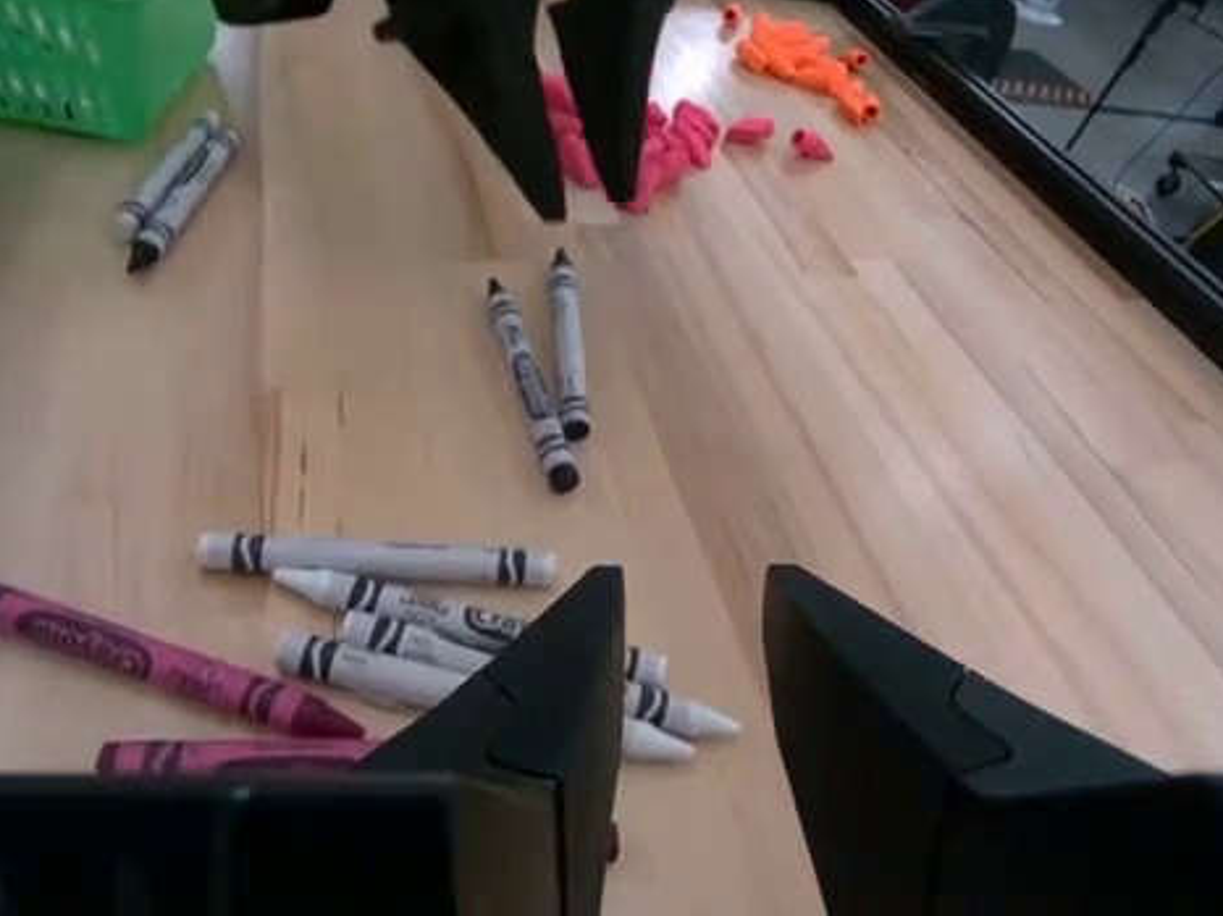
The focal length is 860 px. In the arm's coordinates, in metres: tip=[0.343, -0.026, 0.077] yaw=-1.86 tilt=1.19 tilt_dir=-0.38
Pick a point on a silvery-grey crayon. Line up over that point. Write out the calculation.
Silvery-grey crayon: pixel (555, 452)
Going straight down, the gripper lands at: (580, 860)
Error right in the image: about -0.013 m
Error up in the image: about 0.104 m
Image right, in the arm's axes = (cos(yaw), sin(yaw)) = (cos(-1.86), sin(-1.86)) = (-0.285, -0.958)
Image up, in the arm's axes = (-sin(yaw), cos(yaw)) = (0.958, -0.285)
Move = error right * image right + error up * image up = -0.013 * (-0.285, -0.958) + 0.104 * (0.958, -0.285) = (0.103, -0.017) m
Goal = tip + move = (0.343, -0.026) + (0.103, -0.017) = (0.446, -0.043) m
Distance to move = sqrt(0.103^2 + (-0.017)^2) = 0.104 m
Lined up to begin with (within 0.02 m)? 0.104 >= 0.02, so no
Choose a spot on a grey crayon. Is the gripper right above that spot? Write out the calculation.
Grey crayon: pixel (560, 284)
Going straight down, the gripper lands at: (580, 860)
Error right in the image: about -0.016 m
Error up in the image: about 0.183 m
Image right, in the arm's axes = (cos(yaw), sin(yaw)) = (cos(-1.86), sin(-1.86)) = (-0.285, -0.958)
Image up, in the arm's axes = (-sin(yaw), cos(yaw)) = (0.958, -0.285)
Move = error right * image right + error up * image up = -0.016 * (-0.285, -0.958) + 0.183 * (0.958, -0.285) = (0.180, -0.037) m
Goal = tip + move = (0.343, -0.026) + (0.180, -0.037) = (0.523, -0.063) m
Distance to move = sqrt(0.180^2 + (-0.037)^2) = 0.184 m
Lined up (within 0.02 m)? 0.184 >= 0.02, so no
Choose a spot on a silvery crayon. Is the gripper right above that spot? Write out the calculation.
Silvery crayon: pixel (473, 625)
Going straight down, the gripper lands at: (580, 860)
Error right in the image: about -0.027 m
Error up in the image: about 0.045 m
Image right, in the arm's axes = (cos(yaw), sin(yaw)) = (cos(-1.86), sin(-1.86)) = (-0.285, -0.958)
Image up, in the arm's axes = (-sin(yaw), cos(yaw)) = (0.958, -0.285)
Move = error right * image right + error up * image up = -0.027 * (-0.285, -0.958) + 0.045 * (0.958, -0.285) = (0.051, 0.013) m
Goal = tip + move = (0.343, -0.026) + (0.051, 0.013) = (0.394, -0.013) m
Distance to move = sqrt(0.051^2 + 0.013^2) = 0.053 m
Lined up (within 0.02 m)? 0.053 >= 0.02, so no
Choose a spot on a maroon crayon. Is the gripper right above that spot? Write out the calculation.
Maroon crayon: pixel (198, 678)
Going straight down, the gripper lands at: (580, 860)
Error right in the image: about -0.080 m
Error up in the image: about 0.025 m
Image right, in the arm's axes = (cos(yaw), sin(yaw)) = (cos(-1.86), sin(-1.86)) = (-0.285, -0.958)
Image up, in the arm's axes = (-sin(yaw), cos(yaw)) = (0.958, -0.285)
Move = error right * image right + error up * image up = -0.080 * (-0.285, -0.958) + 0.025 * (0.958, -0.285) = (0.047, 0.070) m
Goal = tip + move = (0.343, -0.026) + (0.047, 0.070) = (0.390, 0.044) m
Distance to move = sqrt(0.047^2 + 0.070^2) = 0.084 m
Lined up (within 0.02 m)? 0.084 >= 0.02, so no
